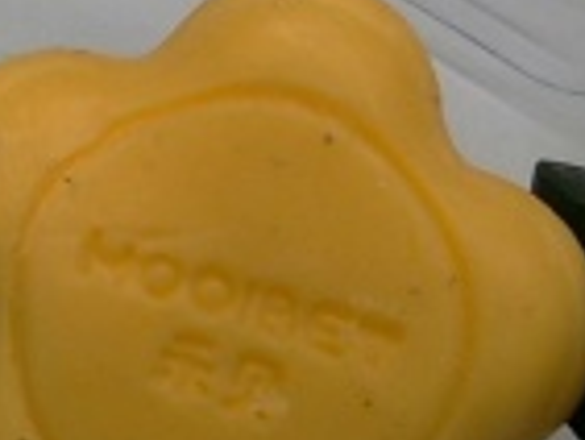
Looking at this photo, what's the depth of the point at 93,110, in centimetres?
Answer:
7.1 cm or so.
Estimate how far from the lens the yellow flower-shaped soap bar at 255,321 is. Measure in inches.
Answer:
It's roughly 2.7 in from the lens.
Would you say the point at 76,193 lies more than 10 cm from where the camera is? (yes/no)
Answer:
No
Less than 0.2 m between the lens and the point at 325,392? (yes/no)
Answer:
Yes
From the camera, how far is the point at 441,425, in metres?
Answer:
The point at 441,425 sits about 0.071 m away.
